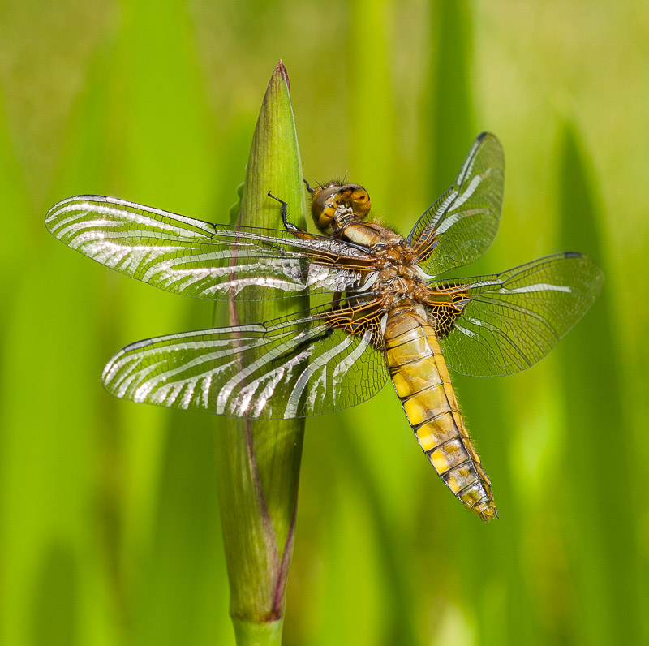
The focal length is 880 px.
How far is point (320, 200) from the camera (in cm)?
13.4
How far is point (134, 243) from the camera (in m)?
0.116
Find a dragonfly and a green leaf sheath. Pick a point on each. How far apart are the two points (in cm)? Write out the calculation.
Dragonfly: pixel (358, 311), depth ≈ 12.5 cm
Green leaf sheath: pixel (263, 443), depth ≈ 10.9 cm
Offset in the image plane ≈ 2.1 cm
Depth offset = 12.5 - 10.9 = 1.6 cm
Straight-line distance = √(offset in the image plane² + depth offset²) = √(2.1² + 1.6²) = 2.6 cm
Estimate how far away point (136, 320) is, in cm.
16.3
